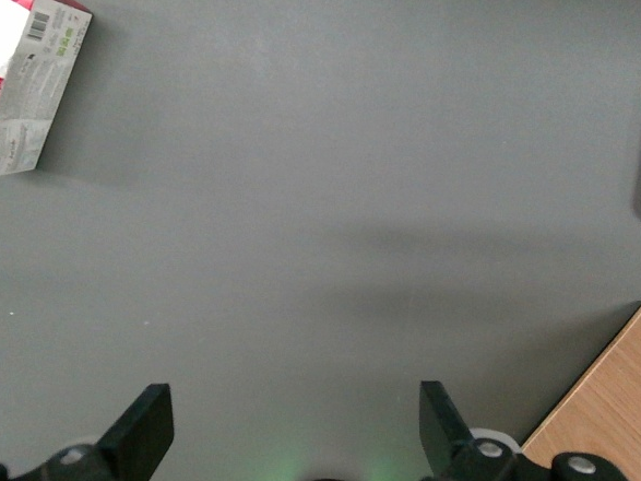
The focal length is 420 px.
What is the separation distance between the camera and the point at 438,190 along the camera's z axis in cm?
54.3

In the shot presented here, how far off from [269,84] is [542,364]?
538mm

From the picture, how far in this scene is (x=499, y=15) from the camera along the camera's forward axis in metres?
0.486

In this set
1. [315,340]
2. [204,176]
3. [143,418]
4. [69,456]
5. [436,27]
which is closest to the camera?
[69,456]

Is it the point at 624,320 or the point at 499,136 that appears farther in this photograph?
the point at 624,320

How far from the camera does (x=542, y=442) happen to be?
23.49 inches

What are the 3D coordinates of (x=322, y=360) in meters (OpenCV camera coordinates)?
(0.003, 0.176, 0.619)

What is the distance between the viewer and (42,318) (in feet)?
2.053

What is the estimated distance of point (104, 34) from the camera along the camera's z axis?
512 millimetres

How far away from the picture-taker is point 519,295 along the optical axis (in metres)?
0.576

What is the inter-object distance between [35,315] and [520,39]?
750mm

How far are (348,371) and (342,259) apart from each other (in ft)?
0.572

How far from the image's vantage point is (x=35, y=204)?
576 mm

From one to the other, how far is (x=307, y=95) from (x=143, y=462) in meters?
0.465

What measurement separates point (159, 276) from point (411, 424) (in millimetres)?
437

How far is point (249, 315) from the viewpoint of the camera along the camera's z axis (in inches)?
23.84

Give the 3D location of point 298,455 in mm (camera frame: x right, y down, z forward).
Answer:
(-35, 345, 670)

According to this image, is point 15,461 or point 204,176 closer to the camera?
point 204,176

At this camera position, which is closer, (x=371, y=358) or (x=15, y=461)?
(x=371, y=358)

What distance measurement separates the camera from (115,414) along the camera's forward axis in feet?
2.188

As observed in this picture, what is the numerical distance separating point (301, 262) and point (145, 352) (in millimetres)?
279

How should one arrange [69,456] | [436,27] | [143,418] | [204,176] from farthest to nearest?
[204,176], [436,27], [143,418], [69,456]

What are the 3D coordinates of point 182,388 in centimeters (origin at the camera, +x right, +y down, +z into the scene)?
(-21.2, 22.8, 64.6)
